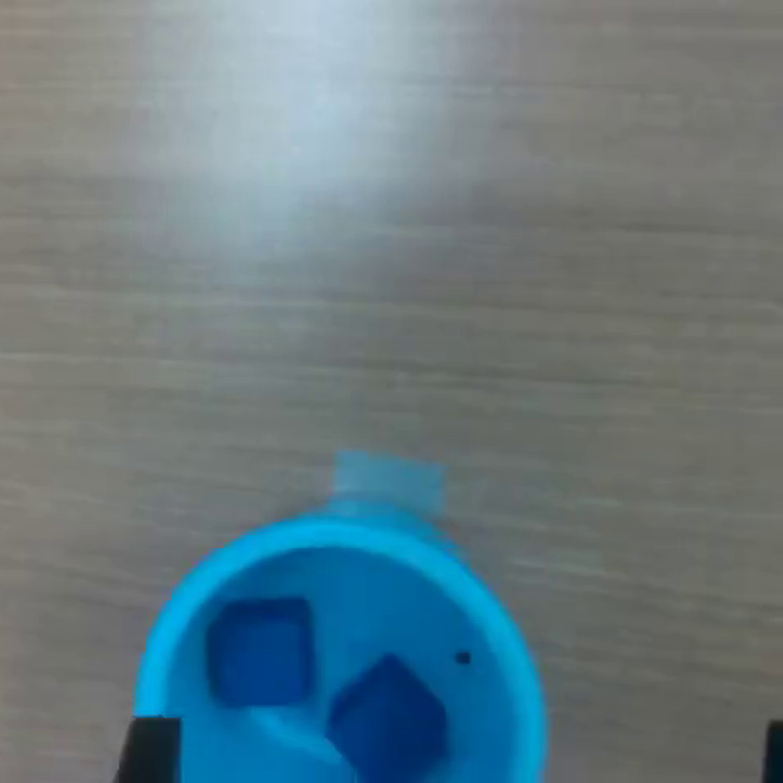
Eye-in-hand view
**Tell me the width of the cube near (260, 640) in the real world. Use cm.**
3.2 centimeters

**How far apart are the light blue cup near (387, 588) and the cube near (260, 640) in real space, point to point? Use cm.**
4.3 centimeters

